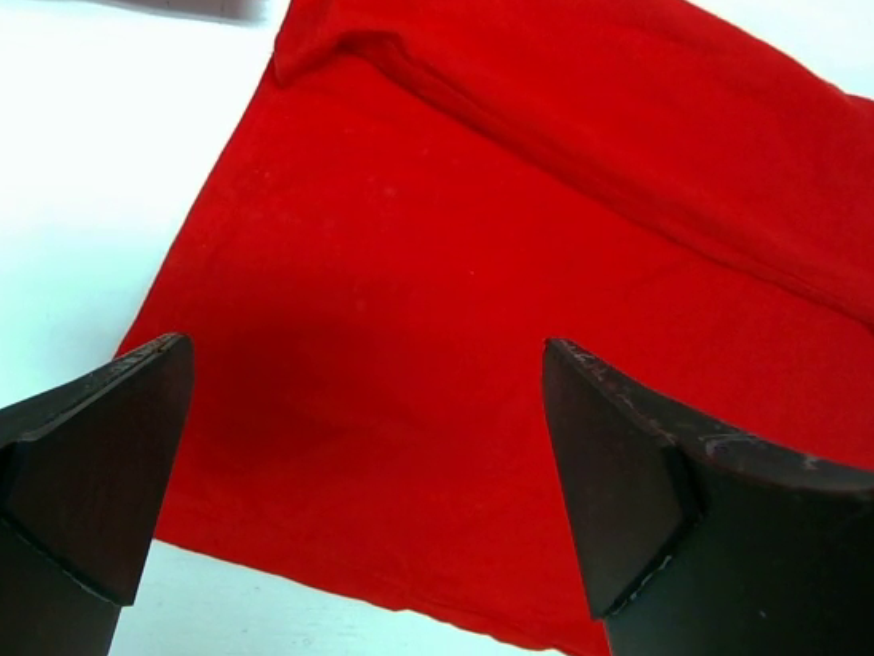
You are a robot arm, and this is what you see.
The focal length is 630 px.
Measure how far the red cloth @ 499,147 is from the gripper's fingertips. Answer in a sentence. The gap from the gripper tips to the red cloth @ 499,147 is around 7.7 inches.
